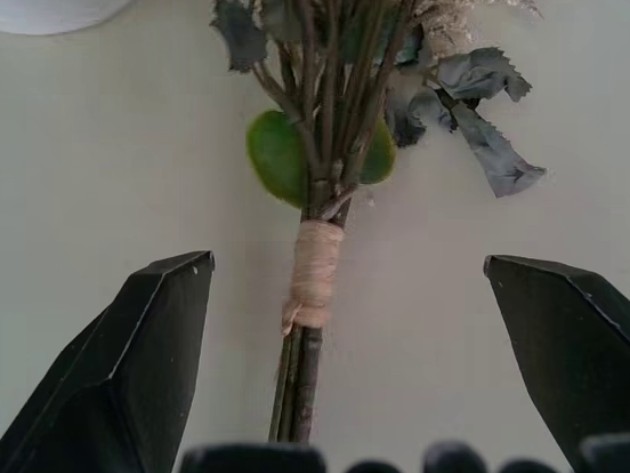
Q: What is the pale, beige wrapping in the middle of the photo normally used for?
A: Holding stems together
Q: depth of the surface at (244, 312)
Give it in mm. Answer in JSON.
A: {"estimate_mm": 147}
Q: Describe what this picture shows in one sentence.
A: A bouquet of artificial or dried-looking stems and leaves, bound with pale wrapping, lies on a light surface between two dark gripper fingers.
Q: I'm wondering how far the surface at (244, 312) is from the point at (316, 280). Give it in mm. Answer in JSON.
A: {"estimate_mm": 30}
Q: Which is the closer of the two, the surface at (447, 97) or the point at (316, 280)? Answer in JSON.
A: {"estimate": "point at (316, 280)"}
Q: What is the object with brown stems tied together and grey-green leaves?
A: A bouquet
